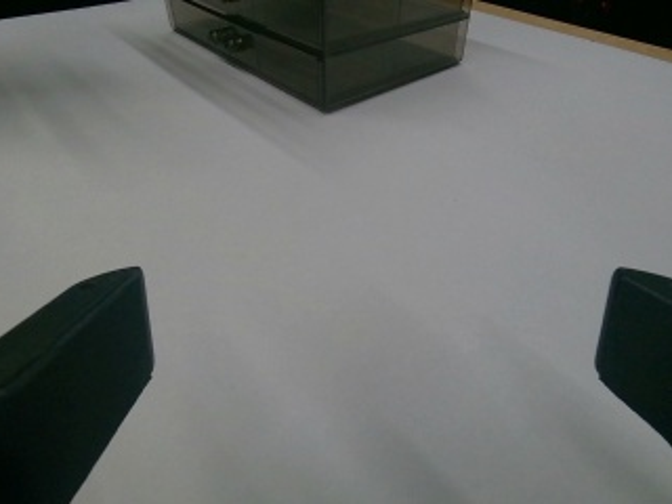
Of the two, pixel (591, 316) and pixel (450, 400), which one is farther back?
pixel (591, 316)
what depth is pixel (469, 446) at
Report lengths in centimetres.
12.8
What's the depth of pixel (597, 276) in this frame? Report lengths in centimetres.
17.7
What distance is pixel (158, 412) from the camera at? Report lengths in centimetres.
13.7
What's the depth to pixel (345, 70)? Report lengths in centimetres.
28.1
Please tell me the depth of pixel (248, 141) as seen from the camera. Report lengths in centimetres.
26.4
